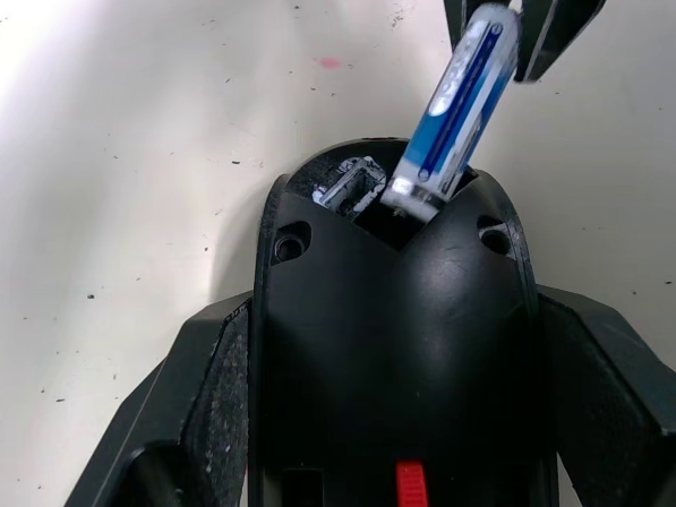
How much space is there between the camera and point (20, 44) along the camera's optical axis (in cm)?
15.2

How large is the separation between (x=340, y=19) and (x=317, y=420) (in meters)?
0.130

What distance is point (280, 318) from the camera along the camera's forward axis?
80 millimetres

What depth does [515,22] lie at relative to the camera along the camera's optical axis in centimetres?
8.8

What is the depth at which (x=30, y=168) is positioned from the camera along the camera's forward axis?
13.1 centimetres

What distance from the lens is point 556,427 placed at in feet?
0.247

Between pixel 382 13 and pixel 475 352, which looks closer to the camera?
pixel 475 352

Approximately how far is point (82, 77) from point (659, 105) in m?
0.178

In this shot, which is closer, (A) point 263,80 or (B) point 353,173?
(B) point 353,173

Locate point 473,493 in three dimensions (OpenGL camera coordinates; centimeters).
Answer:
(2.3, -4.1, -7.5)

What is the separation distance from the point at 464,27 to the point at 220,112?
0.247ft

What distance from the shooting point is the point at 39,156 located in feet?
0.436

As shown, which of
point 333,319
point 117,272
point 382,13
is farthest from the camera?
point 382,13

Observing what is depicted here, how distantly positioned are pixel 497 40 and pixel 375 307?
0.191 feet

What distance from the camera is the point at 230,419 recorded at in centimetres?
6.9

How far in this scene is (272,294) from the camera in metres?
0.082

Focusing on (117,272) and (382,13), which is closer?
(117,272)

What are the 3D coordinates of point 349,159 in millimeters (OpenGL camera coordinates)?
(2, 20, -96)

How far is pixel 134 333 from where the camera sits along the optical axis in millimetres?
109

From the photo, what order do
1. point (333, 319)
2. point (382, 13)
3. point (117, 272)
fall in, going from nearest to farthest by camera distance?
1. point (333, 319)
2. point (117, 272)
3. point (382, 13)

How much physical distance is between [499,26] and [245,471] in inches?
3.77

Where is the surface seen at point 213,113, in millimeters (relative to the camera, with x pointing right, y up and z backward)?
(-38, 42, -136)

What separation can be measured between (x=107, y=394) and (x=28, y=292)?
3.6 cm
